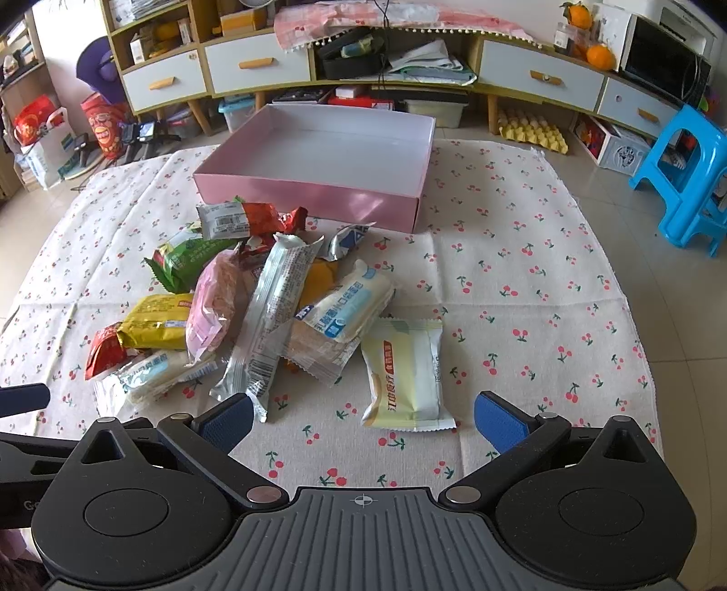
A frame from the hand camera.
need distance pixel (558, 353) to pixel (106, 434)
Report lengths in mm. roughly 296 mm
Which is farther away in this picture, pixel (386, 430) or pixel (527, 123)? pixel (527, 123)
Find the depth of pixel (488, 447). Report lengths in mm. roughly 213 mm
